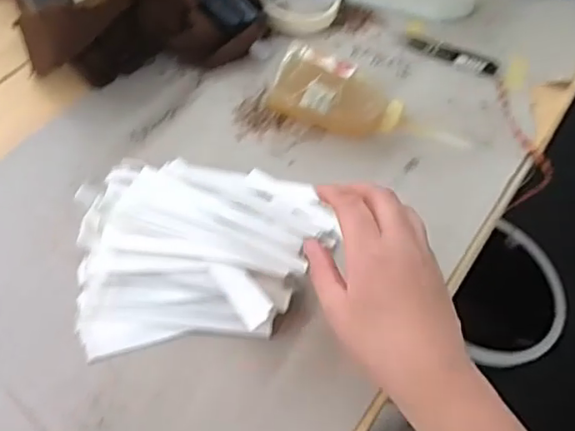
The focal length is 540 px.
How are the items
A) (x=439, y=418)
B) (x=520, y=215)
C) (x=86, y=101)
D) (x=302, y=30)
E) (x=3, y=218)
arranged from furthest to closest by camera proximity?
1. (x=520, y=215)
2. (x=302, y=30)
3. (x=86, y=101)
4. (x=3, y=218)
5. (x=439, y=418)

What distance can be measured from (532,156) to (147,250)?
0.353 m

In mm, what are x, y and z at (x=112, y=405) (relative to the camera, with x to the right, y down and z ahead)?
(-124, 132, 383)

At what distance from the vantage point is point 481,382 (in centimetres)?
34.7

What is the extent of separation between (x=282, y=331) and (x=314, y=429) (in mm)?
66

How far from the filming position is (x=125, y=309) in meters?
0.404

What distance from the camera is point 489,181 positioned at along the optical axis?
51.0 cm

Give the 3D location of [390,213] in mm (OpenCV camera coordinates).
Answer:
(65, -3, 378)

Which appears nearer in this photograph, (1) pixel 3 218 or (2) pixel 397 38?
(1) pixel 3 218

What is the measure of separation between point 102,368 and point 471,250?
30.4cm

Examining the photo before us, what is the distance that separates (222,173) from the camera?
1.573 feet

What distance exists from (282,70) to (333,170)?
10.2cm

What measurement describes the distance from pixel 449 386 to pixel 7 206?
0.360m

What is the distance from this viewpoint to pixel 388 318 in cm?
34.5

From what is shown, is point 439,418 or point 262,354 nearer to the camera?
point 439,418

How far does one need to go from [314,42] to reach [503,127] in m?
0.201

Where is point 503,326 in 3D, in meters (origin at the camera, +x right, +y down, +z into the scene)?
(0.345, 0.175, 1.015)

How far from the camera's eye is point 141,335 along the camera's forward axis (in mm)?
400

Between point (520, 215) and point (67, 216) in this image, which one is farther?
point (520, 215)

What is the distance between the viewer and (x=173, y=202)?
42.8cm

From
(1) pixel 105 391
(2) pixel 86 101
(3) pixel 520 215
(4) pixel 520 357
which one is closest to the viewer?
(1) pixel 105 391

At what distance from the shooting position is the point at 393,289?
0.346m

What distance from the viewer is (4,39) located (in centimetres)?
53.3
